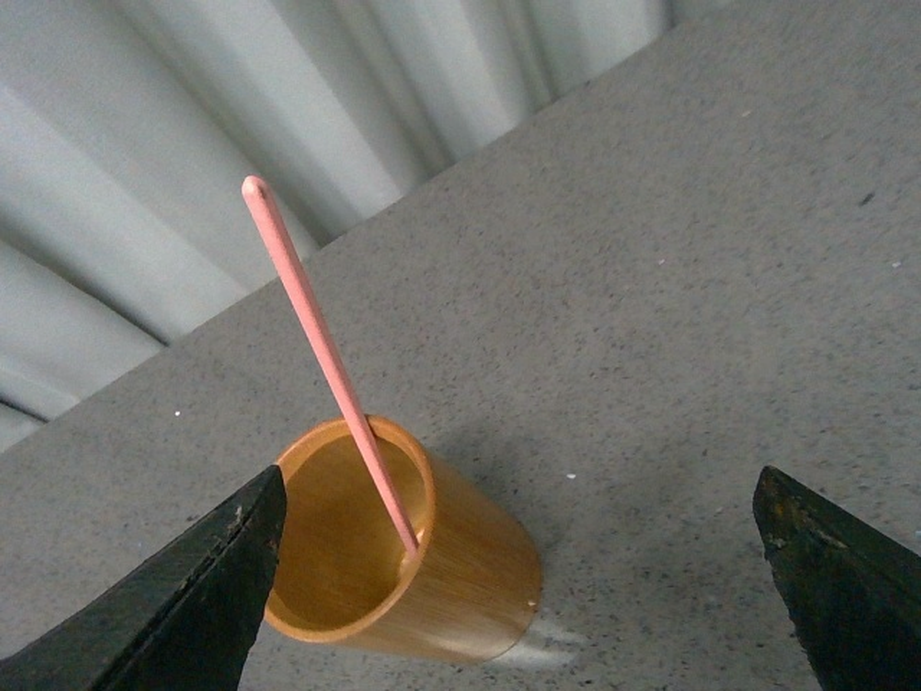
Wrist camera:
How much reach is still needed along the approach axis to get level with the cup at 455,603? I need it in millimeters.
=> 59mm.
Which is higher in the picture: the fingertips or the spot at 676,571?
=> The fingertips.
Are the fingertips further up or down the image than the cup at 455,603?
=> Up.
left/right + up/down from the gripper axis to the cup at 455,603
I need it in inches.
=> Left by 0.4in, then down by 4.5in.
